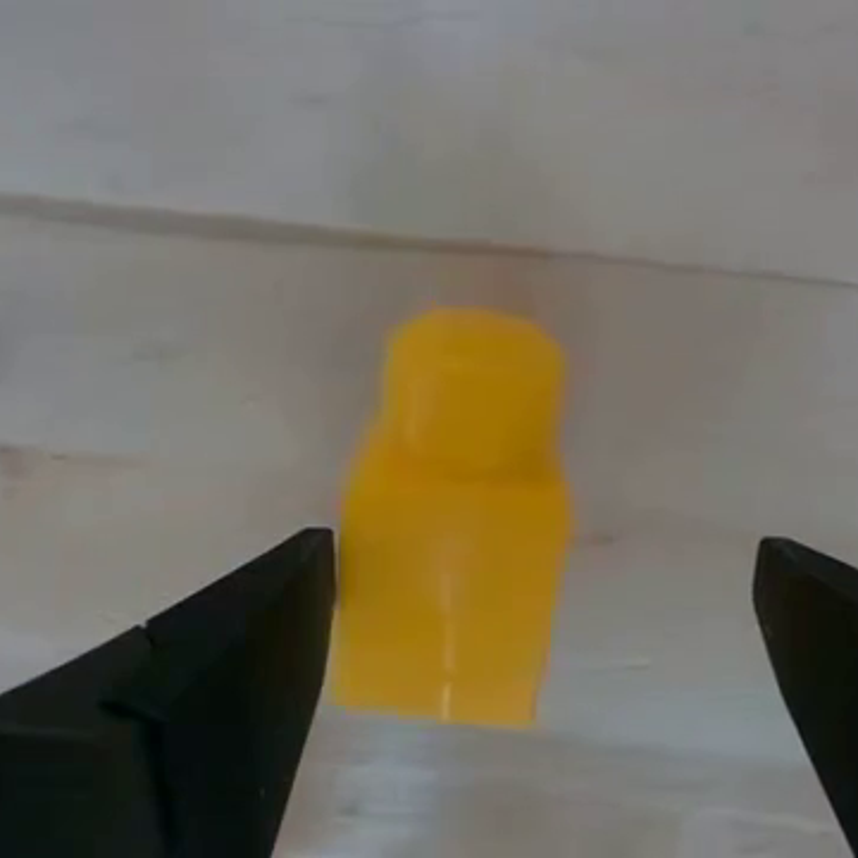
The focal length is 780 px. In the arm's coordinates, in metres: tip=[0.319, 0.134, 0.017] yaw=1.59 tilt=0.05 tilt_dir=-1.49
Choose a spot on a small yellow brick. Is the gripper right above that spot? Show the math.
Small yellow brick: pixel (463, 511)
Spot straight below the gripper: (549, 556)
Offset right in the image ≈ -0.012 m
Offset up in the image ≈ 0.007 m
Image right, in the arm's axes = (cos(yaw), sin(yaw)) = (cos(1.59), sin(1.59)) = (-0.019, 1.000)
Image up, in the arm's axes = (-sin(yaw), cos(yaw)) = (-1.000, -0.019)
Move = offset right × image right + offset up × image up = -0.012 × (-0.019, 1.000) + 0.007 × (-1.000, -0.019) = (-0.007, -0.012) m
Goal = tip + move = (0.319, 0.134) + (-0.007, -0.012) = (0.312, 0.122) m
Distance to move = √((-0.007)² + (-0.012)²) = 0.014 m
Lined up (within 0.02 m)? 0.014 < 0.02, so yes
